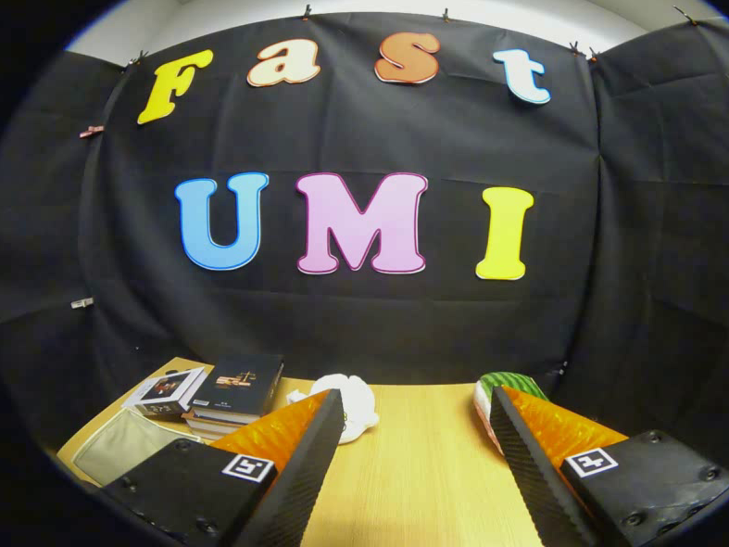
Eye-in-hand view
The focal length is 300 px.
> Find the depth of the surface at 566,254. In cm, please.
85.1 centimetres
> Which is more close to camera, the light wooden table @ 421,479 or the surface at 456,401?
the light wooden table @ 421,479
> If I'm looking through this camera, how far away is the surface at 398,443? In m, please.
0.539 metres
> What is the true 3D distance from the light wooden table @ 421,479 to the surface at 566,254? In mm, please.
883 millimetres
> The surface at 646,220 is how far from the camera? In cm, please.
60.5 centimetres
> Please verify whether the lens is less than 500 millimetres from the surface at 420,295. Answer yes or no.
no
